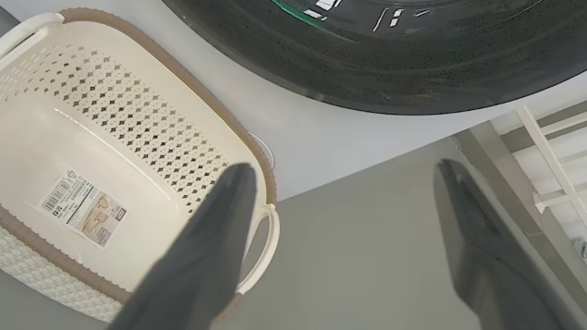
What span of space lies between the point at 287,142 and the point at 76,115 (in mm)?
239

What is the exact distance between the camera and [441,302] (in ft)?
3.342

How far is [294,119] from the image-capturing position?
0.520 metres

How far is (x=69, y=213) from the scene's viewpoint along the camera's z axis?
0.500m

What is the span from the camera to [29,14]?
487 millimetres

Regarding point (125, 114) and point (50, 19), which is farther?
point (125, 114)

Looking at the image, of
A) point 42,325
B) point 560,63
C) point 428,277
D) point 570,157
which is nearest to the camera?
point 560,63

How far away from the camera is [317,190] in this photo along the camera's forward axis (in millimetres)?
826

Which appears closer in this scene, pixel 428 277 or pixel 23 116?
pixel 23 116

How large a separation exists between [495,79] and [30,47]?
0.397 metres

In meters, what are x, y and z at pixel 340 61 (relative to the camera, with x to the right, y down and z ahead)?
(0.043, -0.091, 0.392)

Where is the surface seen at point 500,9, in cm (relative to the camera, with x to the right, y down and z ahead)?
(16.8, -12.4, 33.8)

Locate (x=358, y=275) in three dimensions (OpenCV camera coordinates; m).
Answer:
(0.119, 0.196, 0.834)

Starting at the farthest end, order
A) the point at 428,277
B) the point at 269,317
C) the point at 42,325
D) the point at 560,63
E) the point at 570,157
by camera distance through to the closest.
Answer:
the point at 570,157 → the point at 428,277 → the point at 269,317 → the point at 42,325 → the point at 560,63

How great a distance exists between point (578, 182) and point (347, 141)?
154.0cm

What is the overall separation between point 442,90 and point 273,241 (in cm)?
22.9

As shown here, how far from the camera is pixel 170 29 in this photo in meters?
0.459

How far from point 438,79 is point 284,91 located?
176 millimetres

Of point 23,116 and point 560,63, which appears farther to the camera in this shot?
point 23,116

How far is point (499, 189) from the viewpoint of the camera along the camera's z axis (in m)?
1.516

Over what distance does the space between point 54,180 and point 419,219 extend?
0.799 m

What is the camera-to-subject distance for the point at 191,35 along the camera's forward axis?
45.9 cm

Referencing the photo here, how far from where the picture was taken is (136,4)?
445 mm
